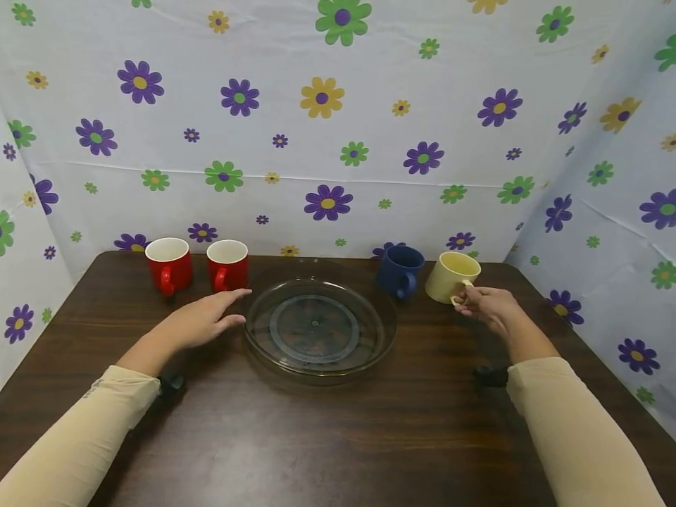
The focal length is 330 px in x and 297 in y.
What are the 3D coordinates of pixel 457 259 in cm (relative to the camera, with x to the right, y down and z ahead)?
(23.8, 1.4, 70.0)

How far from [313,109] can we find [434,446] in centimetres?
59.6

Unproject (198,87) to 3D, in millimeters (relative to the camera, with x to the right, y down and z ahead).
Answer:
(-223, -295, 499)

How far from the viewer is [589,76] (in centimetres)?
60.8

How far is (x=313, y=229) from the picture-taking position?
0.72m

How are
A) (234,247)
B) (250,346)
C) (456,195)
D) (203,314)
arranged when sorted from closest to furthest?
(203,314) < (250,346) < (234,247) < (456,195)

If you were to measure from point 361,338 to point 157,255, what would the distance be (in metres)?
0.41

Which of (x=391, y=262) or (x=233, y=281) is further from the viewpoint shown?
(x=391, y=262)

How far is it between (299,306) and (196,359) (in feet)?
0.73

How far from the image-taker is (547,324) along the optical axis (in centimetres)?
74.2

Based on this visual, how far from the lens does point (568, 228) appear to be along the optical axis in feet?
2.48

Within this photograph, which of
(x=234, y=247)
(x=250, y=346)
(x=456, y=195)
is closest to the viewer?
(x=250, y=346)

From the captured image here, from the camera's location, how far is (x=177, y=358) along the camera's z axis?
51.2 centimetres

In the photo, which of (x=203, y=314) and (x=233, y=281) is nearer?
(x=203, y=314)

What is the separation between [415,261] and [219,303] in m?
0.40

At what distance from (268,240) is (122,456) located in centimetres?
48.7

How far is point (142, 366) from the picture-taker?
1.237 feet

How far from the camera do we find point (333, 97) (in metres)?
0.54

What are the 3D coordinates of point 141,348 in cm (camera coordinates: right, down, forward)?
(-25.5, 13.8, 39.6)

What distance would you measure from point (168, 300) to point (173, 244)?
0.13m

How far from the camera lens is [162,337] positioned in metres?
0.41

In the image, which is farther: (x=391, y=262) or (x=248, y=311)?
(x=391, y=262)

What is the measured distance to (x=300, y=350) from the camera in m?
0.56
